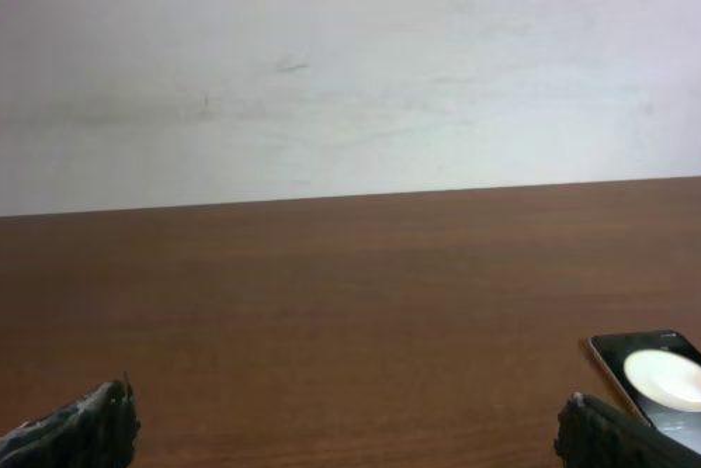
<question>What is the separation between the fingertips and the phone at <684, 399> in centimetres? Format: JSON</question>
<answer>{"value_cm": 30.2}</answer>
